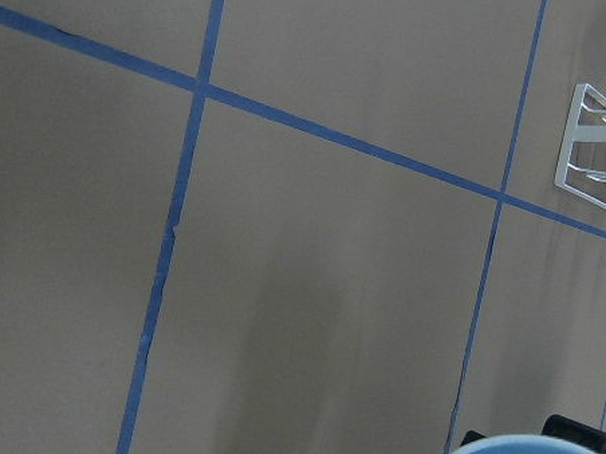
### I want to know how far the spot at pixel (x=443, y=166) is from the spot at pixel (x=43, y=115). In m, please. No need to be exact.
~0.38 m

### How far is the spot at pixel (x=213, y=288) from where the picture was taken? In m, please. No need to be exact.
Maybe 0.48 m.

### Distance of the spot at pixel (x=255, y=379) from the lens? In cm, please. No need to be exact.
Maybe 52 cm.

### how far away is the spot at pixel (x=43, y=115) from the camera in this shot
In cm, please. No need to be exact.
39 cm.

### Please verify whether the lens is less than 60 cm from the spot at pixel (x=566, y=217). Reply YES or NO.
NO

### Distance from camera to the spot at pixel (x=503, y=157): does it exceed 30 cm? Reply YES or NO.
YES

